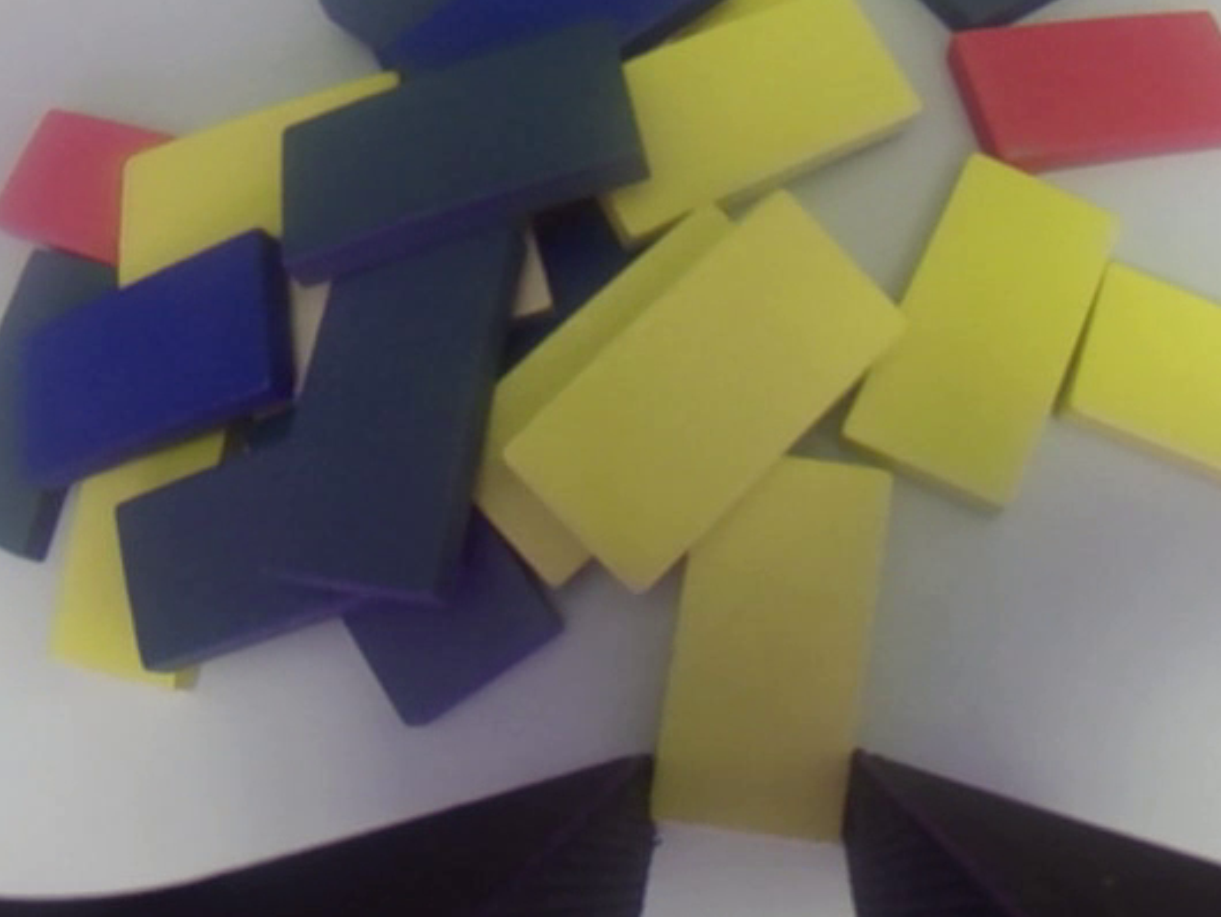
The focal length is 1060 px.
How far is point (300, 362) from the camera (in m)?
0.115
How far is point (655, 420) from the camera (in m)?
0.109
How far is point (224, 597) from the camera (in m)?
0.109
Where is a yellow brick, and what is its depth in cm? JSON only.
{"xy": [756, 342], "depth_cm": 11.1}
